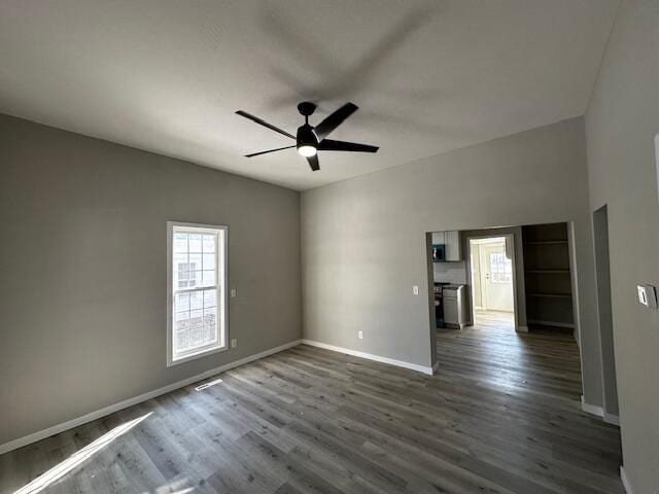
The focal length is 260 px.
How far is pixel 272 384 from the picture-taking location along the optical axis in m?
3.59

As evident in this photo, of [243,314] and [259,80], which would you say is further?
[243,314]

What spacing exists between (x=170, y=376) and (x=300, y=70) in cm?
392

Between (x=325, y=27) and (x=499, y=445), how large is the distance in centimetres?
352

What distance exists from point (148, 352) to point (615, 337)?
15.3 feet

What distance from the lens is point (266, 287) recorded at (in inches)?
189

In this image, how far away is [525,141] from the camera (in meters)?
3.11

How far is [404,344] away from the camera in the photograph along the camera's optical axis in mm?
4047

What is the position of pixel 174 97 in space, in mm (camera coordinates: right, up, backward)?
(-1363, 1318, -2305)

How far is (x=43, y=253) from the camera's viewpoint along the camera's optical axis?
8.67 ft

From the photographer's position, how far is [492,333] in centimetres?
557

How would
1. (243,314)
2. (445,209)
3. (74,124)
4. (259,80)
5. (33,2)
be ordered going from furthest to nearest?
(243,314), (445,209), (74,124), (259,80), (33,2)

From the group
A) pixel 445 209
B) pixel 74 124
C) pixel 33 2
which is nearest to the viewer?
pixel 33 2

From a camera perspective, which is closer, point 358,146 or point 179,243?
point 358,146

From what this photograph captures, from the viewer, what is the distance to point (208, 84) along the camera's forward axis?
216cm

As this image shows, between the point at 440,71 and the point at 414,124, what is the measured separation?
32.6 inches

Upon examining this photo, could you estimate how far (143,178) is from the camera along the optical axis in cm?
338

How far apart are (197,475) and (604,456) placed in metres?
3.27

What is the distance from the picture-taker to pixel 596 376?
2693 mm

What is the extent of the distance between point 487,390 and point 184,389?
12.8ft

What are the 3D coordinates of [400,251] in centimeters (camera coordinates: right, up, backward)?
(111, -7, -412)

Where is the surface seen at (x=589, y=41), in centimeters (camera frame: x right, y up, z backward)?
(177, 140, -178)

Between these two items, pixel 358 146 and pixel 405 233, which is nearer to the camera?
pixel 358 146
